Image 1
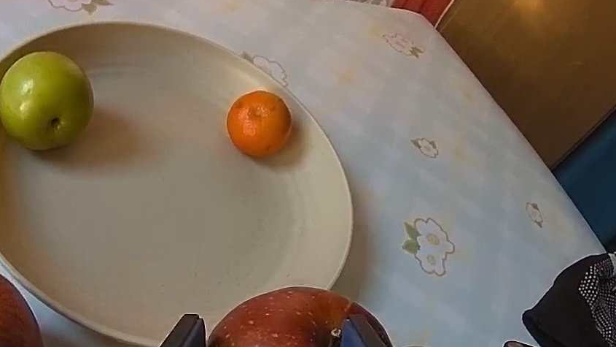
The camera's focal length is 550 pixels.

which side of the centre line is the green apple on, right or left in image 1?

left

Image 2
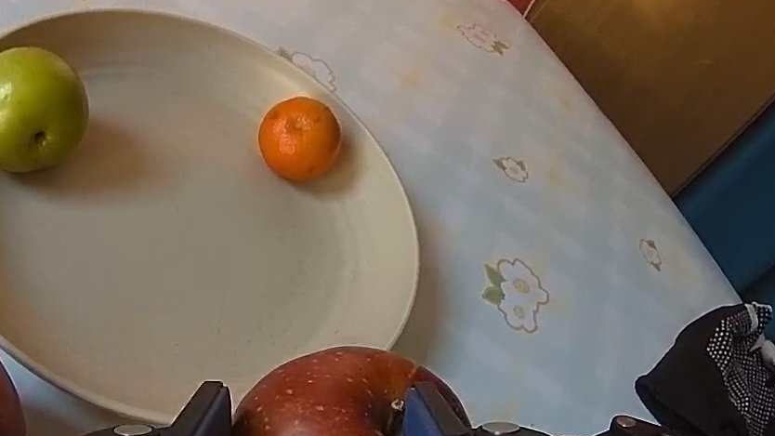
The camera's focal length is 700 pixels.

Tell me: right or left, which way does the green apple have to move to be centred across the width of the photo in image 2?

right

